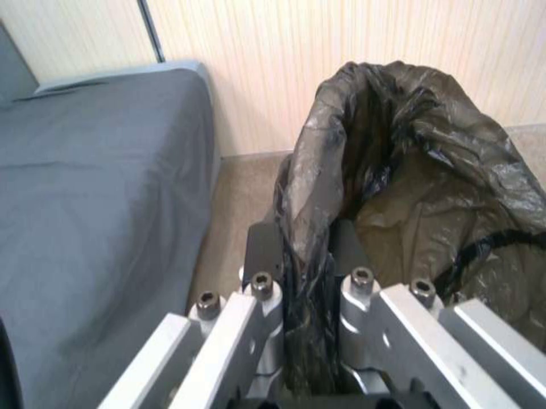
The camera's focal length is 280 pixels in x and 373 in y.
(1) What's the 3D distance the folded liner at 409,171 to the surface at 465,132, in inches?
Solution: 1.4 inches
(2) Am I right that the surface at 421,78 is closer to the camera than the surface at 69,165, or not? Write 1 for yes and 0 for no.
Solution: 1
(3) Is the folded liner at 409,171 out past 5 inches from the camera? Write 1 for yes and 0 for no.
Solution: 1
(4) Estimate how far from the lens the surface at 375,88 is. I need it in inches.
Solution: 6.6 inches
(5) Distance, the surface at 69,165 to the surface at 161,140, in inches?
Solution: 6.9 inches
(6) Please report the distance between the lens and the surface at 112,203. I need it in inches.
Solution: 17.4 inches
